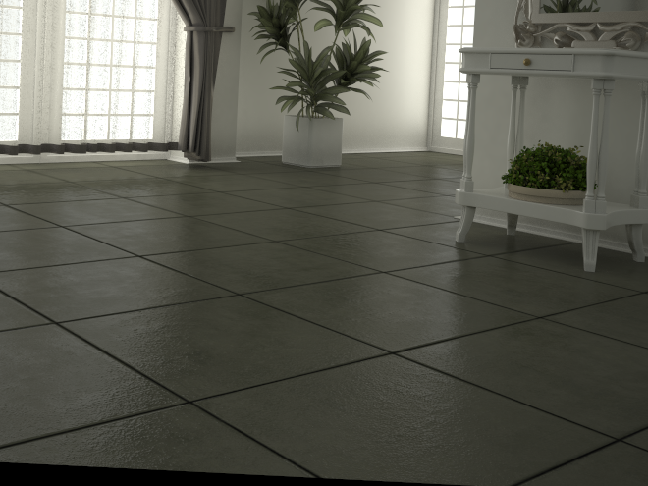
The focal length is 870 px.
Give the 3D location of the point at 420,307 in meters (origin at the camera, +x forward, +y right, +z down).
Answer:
(2.60, 0.28, 0.18)

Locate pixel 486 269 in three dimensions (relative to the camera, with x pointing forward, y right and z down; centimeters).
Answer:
(318, 58, 9)

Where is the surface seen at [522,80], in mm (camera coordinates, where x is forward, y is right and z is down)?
(3756, 862, -704)

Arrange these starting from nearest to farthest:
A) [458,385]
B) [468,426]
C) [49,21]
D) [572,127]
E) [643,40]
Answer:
1. [468,426]
2. [458,385]
3. [643,40]
4. [572,127]
5. [49,21]

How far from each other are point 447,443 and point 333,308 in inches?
35.1

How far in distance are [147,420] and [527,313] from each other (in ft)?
4.34

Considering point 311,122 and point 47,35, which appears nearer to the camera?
point 47,35

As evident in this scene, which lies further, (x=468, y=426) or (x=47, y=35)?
(x=47, y=35)

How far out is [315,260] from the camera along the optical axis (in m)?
3.14

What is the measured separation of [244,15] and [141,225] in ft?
10.9

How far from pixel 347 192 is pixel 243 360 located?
299 centimetres

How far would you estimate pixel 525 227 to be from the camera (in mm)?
4030

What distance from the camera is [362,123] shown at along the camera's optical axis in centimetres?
752

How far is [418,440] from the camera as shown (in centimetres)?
168

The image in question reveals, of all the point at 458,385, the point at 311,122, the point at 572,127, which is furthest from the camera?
the point at 311,122

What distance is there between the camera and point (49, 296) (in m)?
2.47

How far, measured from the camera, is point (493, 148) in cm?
412

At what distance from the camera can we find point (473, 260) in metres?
3.31

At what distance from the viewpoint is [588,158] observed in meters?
3.20

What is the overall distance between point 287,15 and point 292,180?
144 cm

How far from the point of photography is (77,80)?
5.25 meters

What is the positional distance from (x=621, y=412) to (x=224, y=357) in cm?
86

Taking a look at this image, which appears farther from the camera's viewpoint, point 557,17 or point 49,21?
point 49,21
